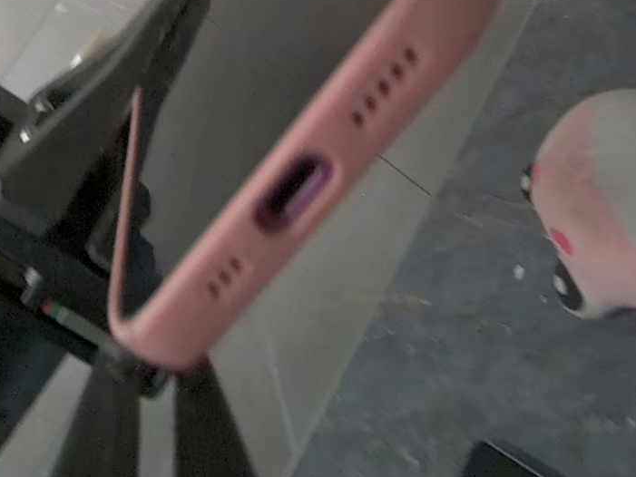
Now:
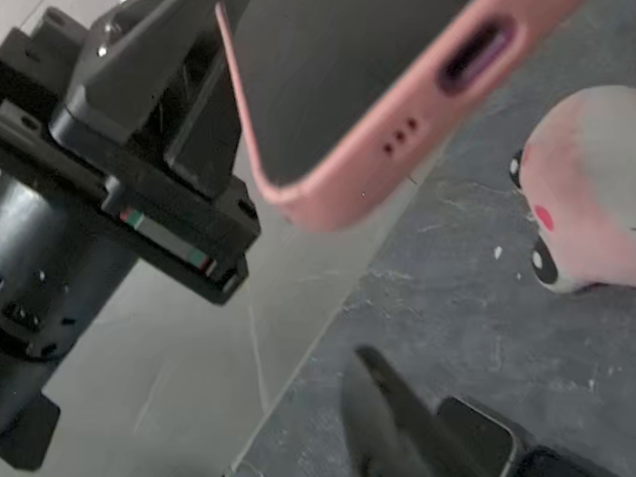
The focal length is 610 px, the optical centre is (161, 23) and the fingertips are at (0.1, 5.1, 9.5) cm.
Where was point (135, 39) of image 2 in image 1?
[55, 127]
